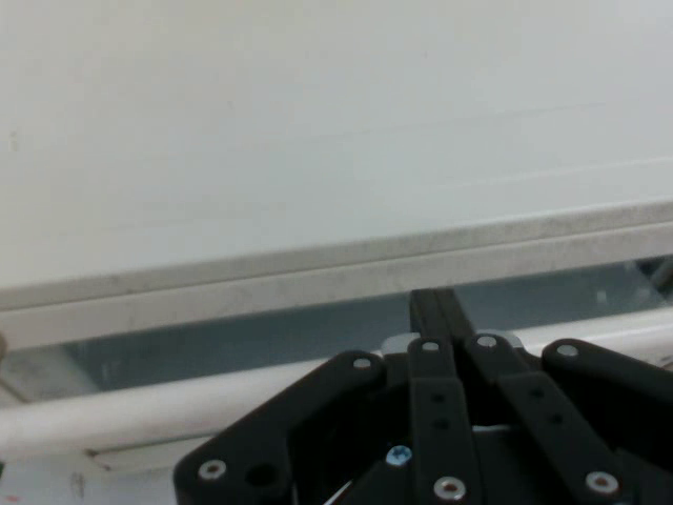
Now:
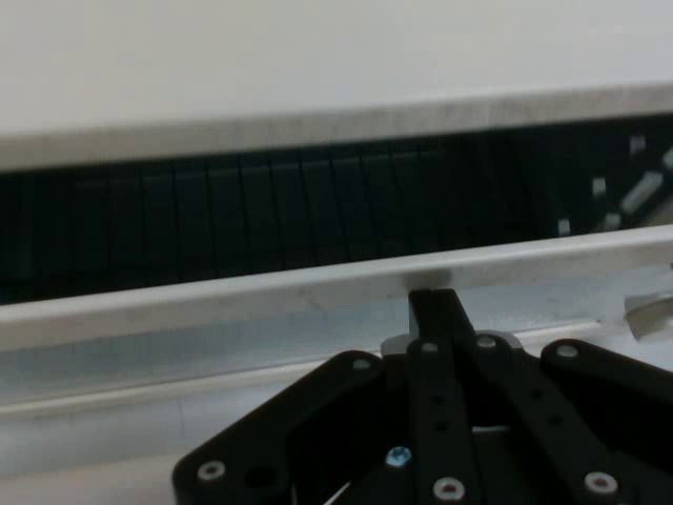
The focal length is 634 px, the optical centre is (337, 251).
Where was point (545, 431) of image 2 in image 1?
on the gripper
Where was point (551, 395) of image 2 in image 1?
on the gripper
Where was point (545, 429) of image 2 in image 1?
on the gripper
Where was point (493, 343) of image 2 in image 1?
on the gripper
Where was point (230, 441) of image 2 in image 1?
on the gripper
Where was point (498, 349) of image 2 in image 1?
on the gripper
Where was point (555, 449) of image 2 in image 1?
on the gripper
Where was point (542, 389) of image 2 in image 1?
on the gripper
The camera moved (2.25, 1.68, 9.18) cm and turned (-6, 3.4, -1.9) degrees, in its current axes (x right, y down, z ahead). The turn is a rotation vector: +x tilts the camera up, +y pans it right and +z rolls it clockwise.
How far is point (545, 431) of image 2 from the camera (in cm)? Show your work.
Match in image 1: it moves with the camera, so can't triangulate
Depth by eye ≈ 10.6 cm
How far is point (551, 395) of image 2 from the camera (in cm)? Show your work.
Match in image 1: it moves with the camera, so can't triangulate
Depth by eye ≈ 11.7 cm
